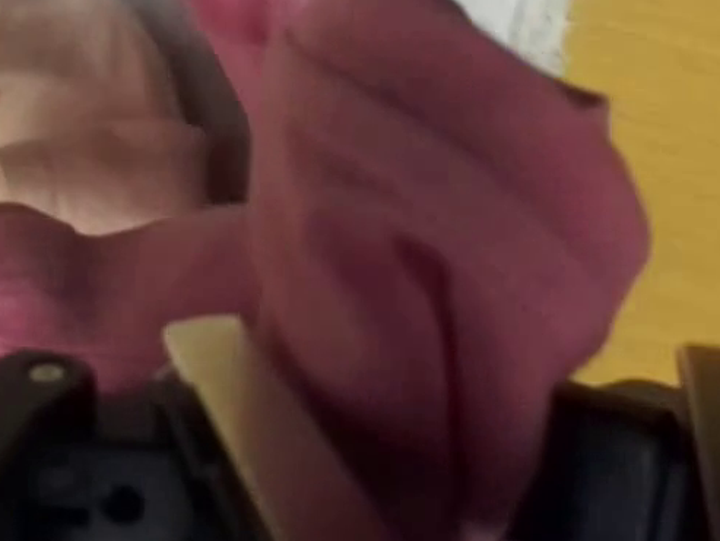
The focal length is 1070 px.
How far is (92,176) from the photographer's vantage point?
31.4 cm

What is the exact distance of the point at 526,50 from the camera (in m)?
0.42

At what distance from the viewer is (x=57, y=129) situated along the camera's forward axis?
320 millimetres

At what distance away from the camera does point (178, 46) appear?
0.38 meters

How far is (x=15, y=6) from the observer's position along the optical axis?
0.32 metres

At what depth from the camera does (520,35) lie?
416 mm

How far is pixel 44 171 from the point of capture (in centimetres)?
30.7

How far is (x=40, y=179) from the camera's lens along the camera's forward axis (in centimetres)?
30.6

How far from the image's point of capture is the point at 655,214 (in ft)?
1.55
